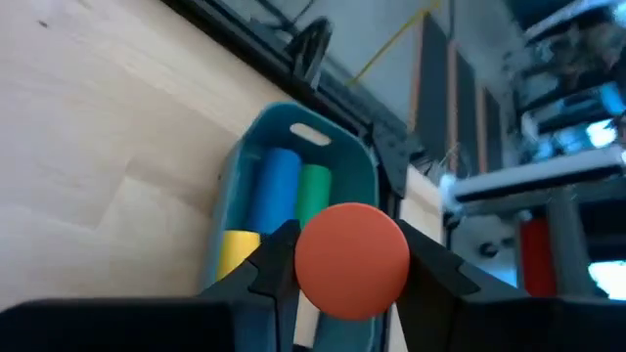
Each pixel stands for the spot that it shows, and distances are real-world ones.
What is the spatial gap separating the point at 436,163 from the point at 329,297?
2249mm

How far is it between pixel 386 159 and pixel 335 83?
0.292ft

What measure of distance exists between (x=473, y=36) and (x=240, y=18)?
3557 mm

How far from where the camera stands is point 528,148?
3374mm

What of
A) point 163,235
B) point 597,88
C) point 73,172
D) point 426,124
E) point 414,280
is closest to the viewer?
point 414,280

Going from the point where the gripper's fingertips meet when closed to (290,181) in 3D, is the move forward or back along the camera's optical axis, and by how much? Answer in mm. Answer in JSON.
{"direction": "forward", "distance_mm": 116}

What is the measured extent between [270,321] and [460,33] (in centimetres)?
347.3

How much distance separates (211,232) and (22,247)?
8.6 cm

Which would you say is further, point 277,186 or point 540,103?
point 540,103

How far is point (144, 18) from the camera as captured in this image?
20.5cm

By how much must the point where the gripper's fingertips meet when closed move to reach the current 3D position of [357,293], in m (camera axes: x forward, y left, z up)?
(-0.032, 0.000, -0.010)

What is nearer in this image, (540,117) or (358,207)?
(358,207)

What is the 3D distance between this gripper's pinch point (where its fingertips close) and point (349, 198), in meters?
0.13

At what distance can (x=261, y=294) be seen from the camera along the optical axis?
6.1cm

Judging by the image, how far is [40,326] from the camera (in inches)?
1.47

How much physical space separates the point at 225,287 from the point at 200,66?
0.650 ft

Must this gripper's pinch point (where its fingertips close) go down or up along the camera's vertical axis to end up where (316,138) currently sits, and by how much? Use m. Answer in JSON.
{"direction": "up", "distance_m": 0.047}

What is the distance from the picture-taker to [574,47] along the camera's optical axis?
3.10 m

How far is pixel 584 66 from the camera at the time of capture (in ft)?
9.80

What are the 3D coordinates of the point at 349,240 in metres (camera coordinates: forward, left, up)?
(0.079, -0.009, -0.016)

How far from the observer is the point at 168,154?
7.74 inches

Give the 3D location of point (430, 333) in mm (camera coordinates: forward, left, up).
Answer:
(73, -27, -36)

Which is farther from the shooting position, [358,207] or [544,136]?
[544,136]

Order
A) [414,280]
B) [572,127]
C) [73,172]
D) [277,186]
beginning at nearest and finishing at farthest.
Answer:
1. [414,280]
2. [73,172]
3. [277,186]
4. [572,127]

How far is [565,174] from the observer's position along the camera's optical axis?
137.0cm

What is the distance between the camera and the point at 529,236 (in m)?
1.82

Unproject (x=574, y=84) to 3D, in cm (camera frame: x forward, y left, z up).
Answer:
(301.1, -249.8, 88.6)
